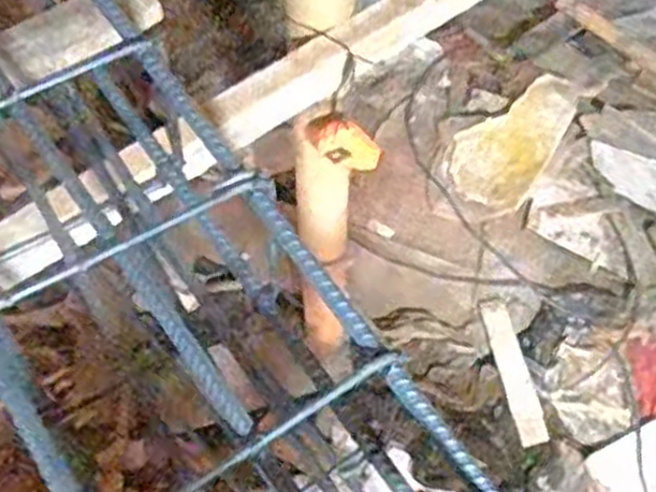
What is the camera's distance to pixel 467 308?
57.29 inches

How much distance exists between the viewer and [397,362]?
48.9cm

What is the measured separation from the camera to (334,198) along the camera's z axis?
1064mm

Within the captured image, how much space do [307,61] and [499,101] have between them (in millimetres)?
864

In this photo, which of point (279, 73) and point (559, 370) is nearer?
point (279, 73)

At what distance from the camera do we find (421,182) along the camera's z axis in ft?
5.02

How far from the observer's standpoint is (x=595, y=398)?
4.437 ft

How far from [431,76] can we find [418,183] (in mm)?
232

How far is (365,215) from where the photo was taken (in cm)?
154.0

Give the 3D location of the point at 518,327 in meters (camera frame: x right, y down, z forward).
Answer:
(0.331, 0.141, 1.416)

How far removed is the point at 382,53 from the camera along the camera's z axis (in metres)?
0.86

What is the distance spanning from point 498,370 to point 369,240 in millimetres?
337

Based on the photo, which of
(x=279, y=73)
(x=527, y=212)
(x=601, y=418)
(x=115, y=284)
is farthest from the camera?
(x=527, y=212)

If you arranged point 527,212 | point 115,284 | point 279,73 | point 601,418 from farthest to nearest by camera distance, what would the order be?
point 527,212 → point 601,418 → point 279,73 → point 115,284

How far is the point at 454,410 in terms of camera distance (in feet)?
4.59

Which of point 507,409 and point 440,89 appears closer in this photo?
point 507,409

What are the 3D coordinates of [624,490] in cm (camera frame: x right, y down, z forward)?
(46.7, 38.6, 127.4)

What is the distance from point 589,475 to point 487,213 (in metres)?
0.48

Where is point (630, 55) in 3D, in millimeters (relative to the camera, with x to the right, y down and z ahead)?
(671, -423, 1789)

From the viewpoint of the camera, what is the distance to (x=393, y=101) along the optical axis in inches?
62.70

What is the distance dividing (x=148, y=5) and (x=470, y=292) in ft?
2.81

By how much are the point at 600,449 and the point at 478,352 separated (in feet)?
0.83

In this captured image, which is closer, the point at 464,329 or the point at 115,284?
the point at 115,284
